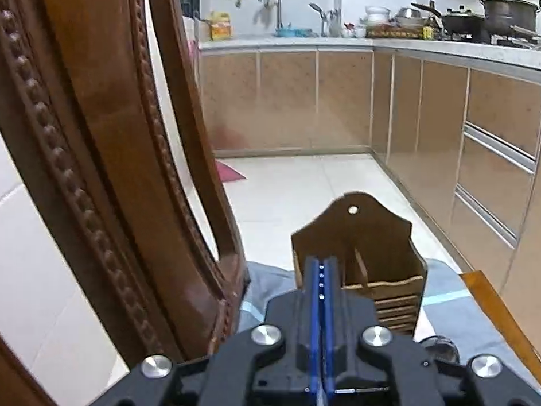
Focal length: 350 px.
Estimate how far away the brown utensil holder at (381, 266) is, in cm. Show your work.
Physical size ≈ 15.0 cm
Edge pixels: (304, 227), (425, 283)
Size in the image = √((425 − 304)² + (283 − 227)²) = 133 px
Distance = focal length × physical size ÷ size in the image = 350 × 15.0 ÷ 133 = 39.5 cm
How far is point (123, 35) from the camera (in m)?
0.25
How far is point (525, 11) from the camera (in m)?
1.17
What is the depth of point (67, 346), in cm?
56.8
